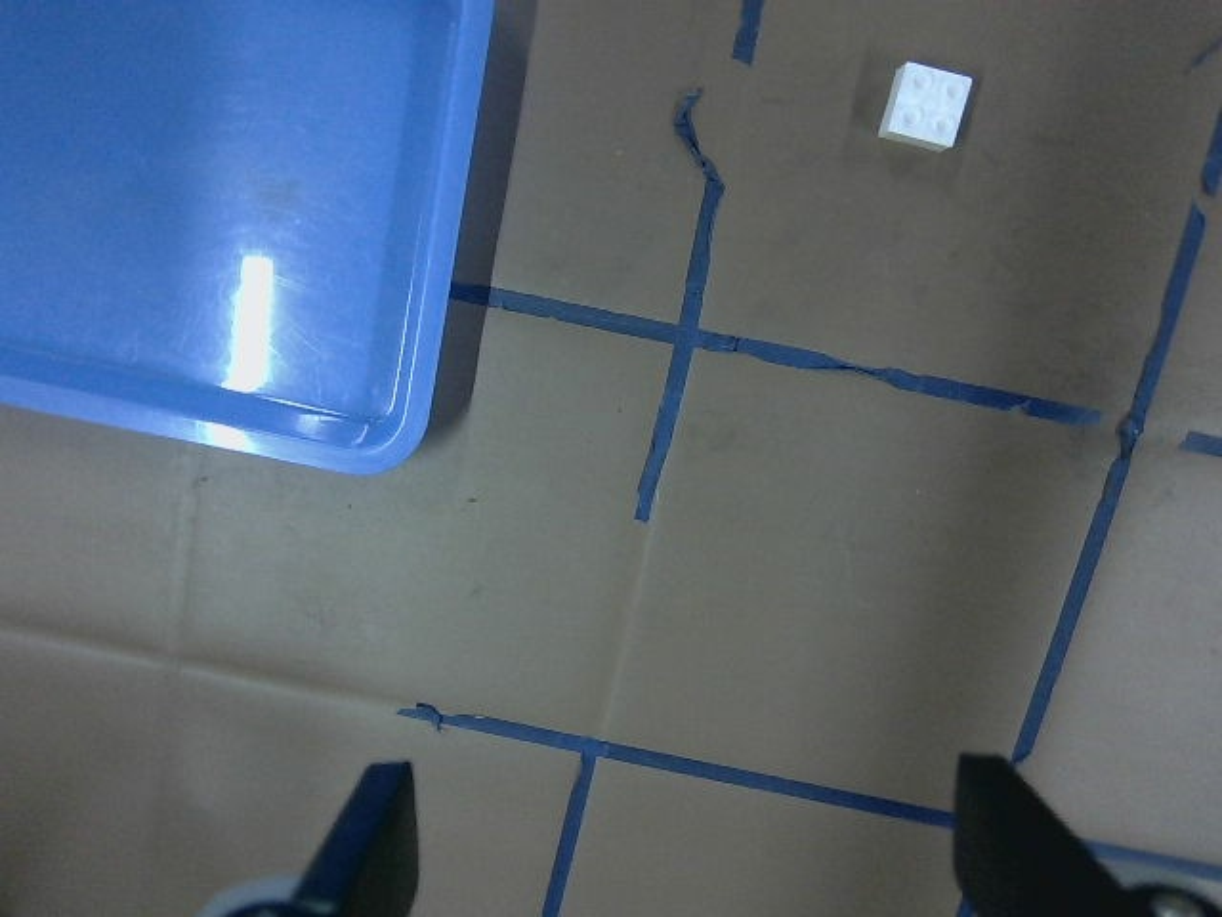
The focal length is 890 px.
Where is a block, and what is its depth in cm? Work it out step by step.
Location: (927, 104)
Opposite edges: (890, 97), (960, 117)
Span in the image = sqrt((960 - 890)^2 + (117 - 97)^2) = 73 px
True span: about 3.4 cm
Distance = focal length * true span / span in the image = 890 * 3.4 / 73 = 41.5 cm
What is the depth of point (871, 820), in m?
0.512
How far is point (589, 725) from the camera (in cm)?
50.6
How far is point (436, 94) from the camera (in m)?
0.438
